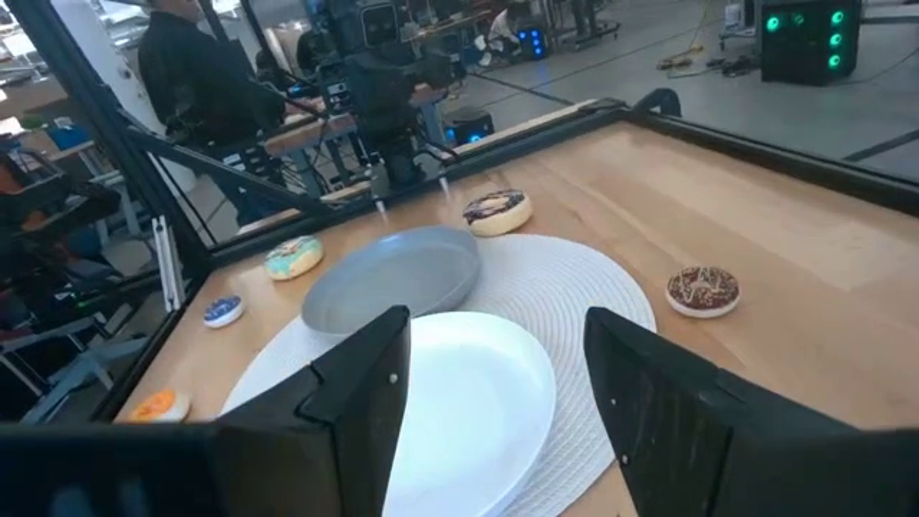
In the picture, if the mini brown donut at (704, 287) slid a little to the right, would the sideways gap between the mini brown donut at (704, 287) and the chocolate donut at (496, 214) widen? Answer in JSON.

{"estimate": "yes"}

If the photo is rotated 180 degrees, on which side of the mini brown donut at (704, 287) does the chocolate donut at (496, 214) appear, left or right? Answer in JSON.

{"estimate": "right"}

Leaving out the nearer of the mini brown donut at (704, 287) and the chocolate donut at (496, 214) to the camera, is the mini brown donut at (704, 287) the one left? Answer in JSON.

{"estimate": "no"}

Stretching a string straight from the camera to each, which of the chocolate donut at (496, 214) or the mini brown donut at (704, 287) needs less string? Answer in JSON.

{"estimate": "the mini brown donut"}

